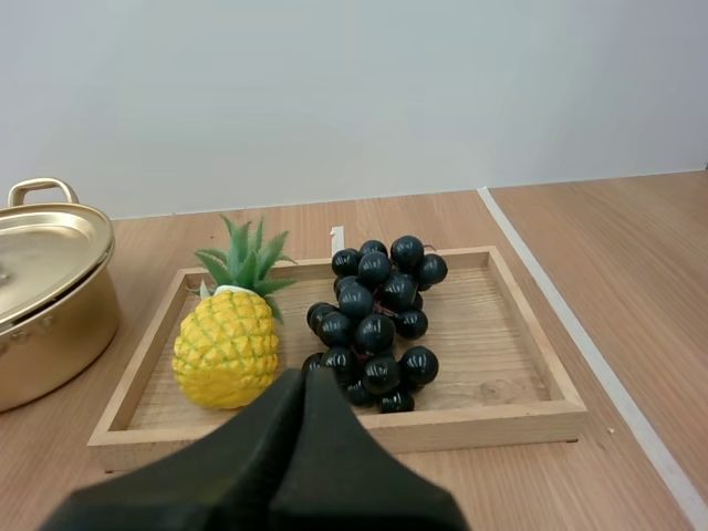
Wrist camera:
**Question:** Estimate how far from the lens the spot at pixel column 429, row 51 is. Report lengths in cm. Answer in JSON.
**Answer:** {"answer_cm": 40.1}

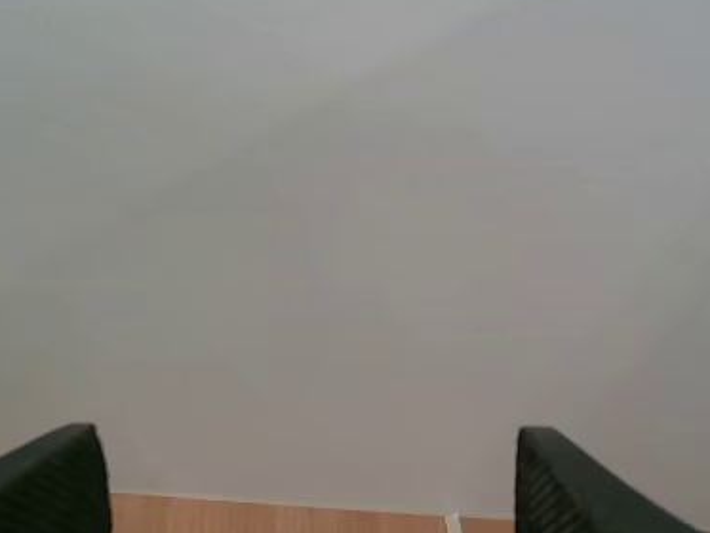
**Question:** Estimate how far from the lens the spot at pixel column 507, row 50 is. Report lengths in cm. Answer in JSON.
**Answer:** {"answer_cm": 43.6}

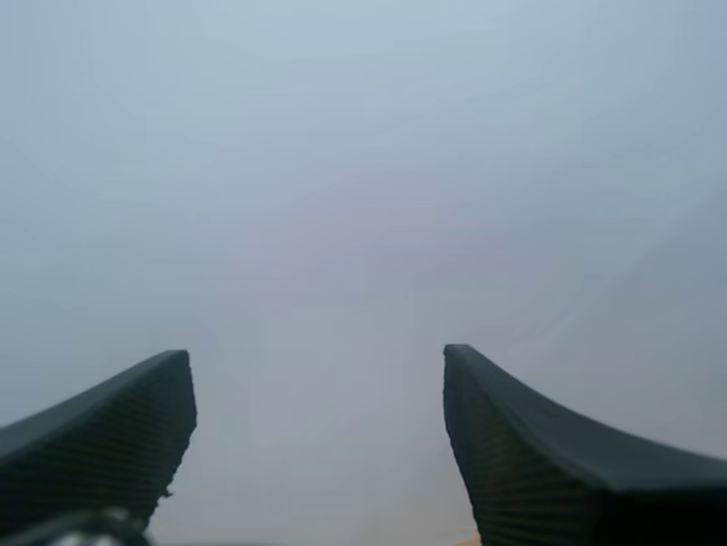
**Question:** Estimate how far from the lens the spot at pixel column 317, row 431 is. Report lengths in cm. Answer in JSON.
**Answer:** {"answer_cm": 41.7}

